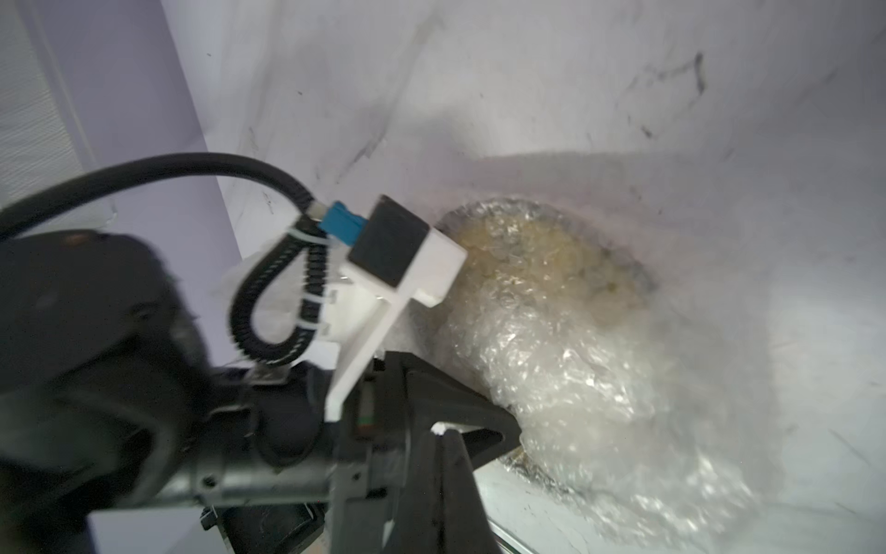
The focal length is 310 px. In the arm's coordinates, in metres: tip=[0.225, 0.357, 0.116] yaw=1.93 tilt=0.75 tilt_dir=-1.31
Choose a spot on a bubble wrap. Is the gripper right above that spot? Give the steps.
Bubble wrap: at (549, 328)
Spot straight below the gripper: (568, 323)
Error right in the picture ≈ -0.009 m
Error up in the picture ≈ -0.006 m
Picture right, in the arm's axes = (cos(yaw), sin(yaw)) = (cos(1.93), sin(1.93)) = (-0.352, 0.936)
Picture up, in the arm's axes = (-sin(yaw), cos(yaw)) = (-0.936, -0.352)
Move = error right × picture right + error up × picture up = -0.009 × (-0.352, 0.936) + (-0.006) × (-0.936, -0.352) = (0.009, -0.006) m
Target = tip + move = (0.225, 0.357) + (0.009, -0.006) = (0.234, 0.351) m
Distance to move = √(0.009² + (-0.006)²) = 0.011 m
Lined up (within 0.02 m)? 0.011 < 0.02, so yes
